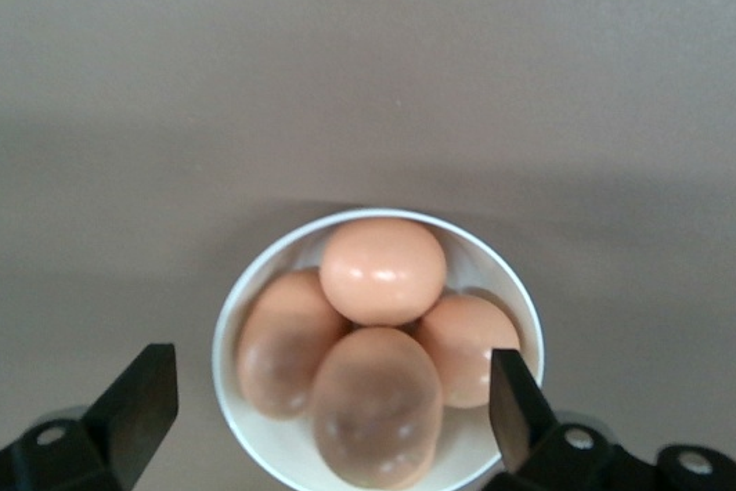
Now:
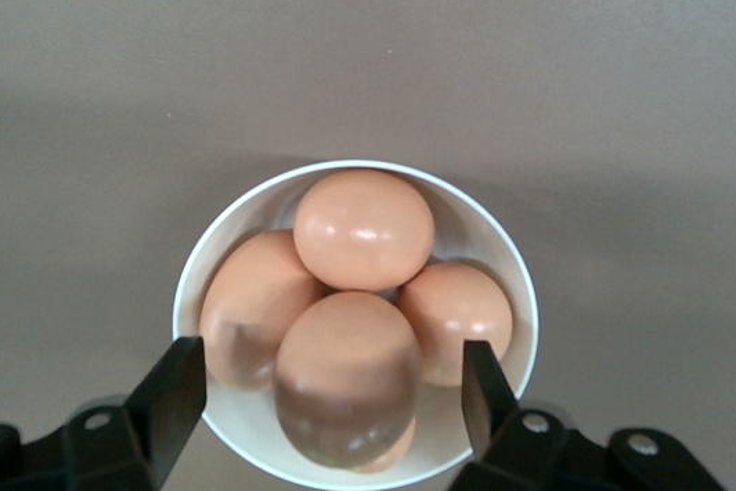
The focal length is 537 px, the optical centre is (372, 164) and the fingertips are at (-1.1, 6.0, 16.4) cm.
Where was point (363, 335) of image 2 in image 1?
[387, 368]
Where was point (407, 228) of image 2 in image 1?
[422, 269]
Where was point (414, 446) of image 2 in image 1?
[435, 463]
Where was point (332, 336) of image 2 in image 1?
[360, 370]
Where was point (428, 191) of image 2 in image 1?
[440, 233]
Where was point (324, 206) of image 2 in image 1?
[347, 252]
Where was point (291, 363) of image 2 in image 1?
[325, 394]
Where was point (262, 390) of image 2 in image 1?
[297, 419]
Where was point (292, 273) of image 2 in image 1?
[320, 311]
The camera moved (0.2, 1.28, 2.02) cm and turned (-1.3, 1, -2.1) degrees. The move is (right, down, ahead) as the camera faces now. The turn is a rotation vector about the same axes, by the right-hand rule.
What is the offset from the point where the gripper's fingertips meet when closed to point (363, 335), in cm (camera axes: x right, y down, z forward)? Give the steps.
In image 1: (387, 368)
Lens distortion: small, but the shift is too small to rely on once the turn is undone
Depth by eye ~ 15.1 cm
Right of the camera = (x - centre x) * depth / focal length = (363 - 372) * 15.1 / 537 = -0.3 cm
Down from the camera = (y - centre y) * depth / focal length = (335 - 164) * 15.1 / 537 = 4.8 cm
From the fingertips = (right, down, depth) - fingertips = (-0.3, 4.8, 15.1) - (-1.1, 6.0, 16.4) = (0.8, -1.2, -1.3) cm
Would closing now pinch that exact spot? maybe
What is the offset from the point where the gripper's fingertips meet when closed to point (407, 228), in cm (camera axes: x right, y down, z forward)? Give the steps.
In image 1: (422, 269)
Lens distortion: small
Corrected for the turn = (422, 269) rotated by (1.3, -1, 2.1) degrees = (409, 258)
Disparity in y = 258 - 228 = 30 px
Pixels from centre = 258 - 164 = 94 px
Depth = (focal length * move down - pixels from centre * move ahead) / disparity = (537 * 1.28 - 94 * 2.02) / 30 = (687.36 - 189.88) / 30 = 497.48 / 30 = 16.6 cm
Right of the camera = (x - centre x) * depth / focal length = (407 - 372) * 16.6 / 537 = 1.1 cm
Down from the camera = (y - centre y) * depth / focal length = (228 - 164) * 16.6 / 537 = 2.0 cm
From the fingertips = (right, down, depth) - fingertips = (1.1, 2.0, 16.6) - (-1.1, 6.0, 16.4) = (2.2, -4.0, 0.2) cm
Would closing now pinch that exact spot? no
